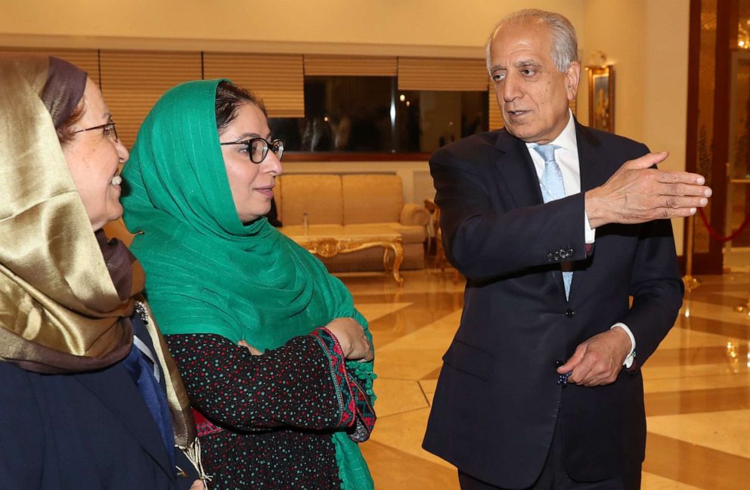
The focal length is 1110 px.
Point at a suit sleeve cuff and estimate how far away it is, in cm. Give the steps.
Pixel: (632, 345)
Edges: (623, 323), (631, 365)
Size in the image = sqrt((631 - 623)**2 + (365 - 323)**2) = 43 px
Actual size ~ 8.3 cm
Distance = focal length * actual size / size in the image = 1110 * 8.3 / 43 = 214.3 cm
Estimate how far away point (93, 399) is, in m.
1.892
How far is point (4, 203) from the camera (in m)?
1.834
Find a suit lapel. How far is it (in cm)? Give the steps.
Pixel: (587, 181)
Edges: (571, 299), (590, 130)
Size in the image = sqrt((590 - 571)**2 + (299 - 130)**2) = 170 px
Actual size ~ 33.2 cm
Distance = focal length * actual size / size in the image = 1110 * 33.2 / 170 = 216.8 cm
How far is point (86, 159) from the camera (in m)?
1.896
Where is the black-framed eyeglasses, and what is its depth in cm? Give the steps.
Pixel: (260, 148)
Edges: (219, 144), (283, 150)
Size in the image = sqrt((283 - 219)**2 + (150 - 144)**2) = 64 px
Actual size ~ 11.9 cm
Distance = focal length * actual size / size in the image = 1110 * 11.9 / 64 = 206.4 cm
